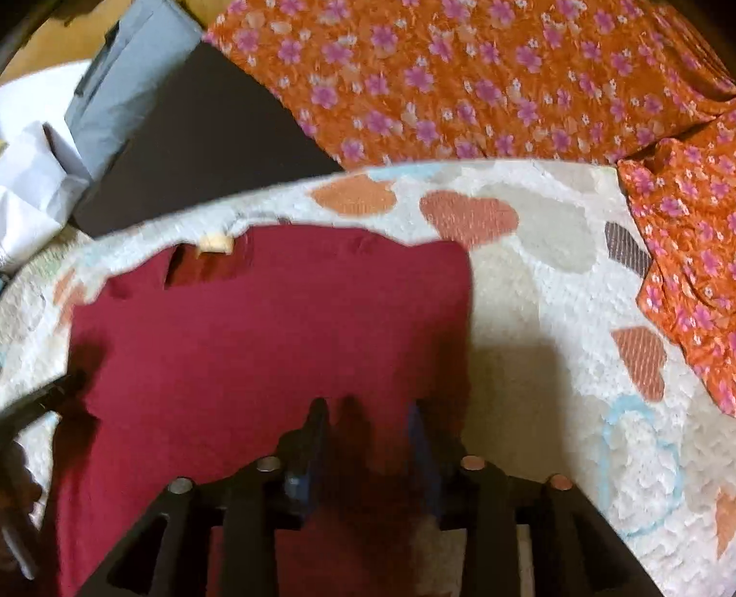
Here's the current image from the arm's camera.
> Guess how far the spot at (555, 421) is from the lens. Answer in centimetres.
13.5
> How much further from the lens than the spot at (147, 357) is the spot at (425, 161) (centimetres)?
16.6
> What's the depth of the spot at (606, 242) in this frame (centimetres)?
20.8
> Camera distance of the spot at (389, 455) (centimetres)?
12.7
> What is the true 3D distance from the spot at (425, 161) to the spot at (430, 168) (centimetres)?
5.0
